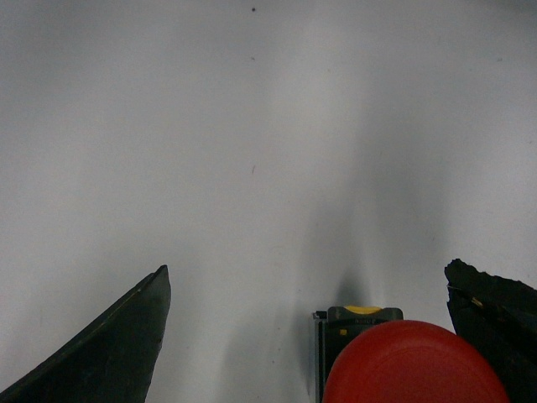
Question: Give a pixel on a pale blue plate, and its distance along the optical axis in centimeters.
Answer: no pale blue plate in view

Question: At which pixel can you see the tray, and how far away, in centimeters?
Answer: not visible

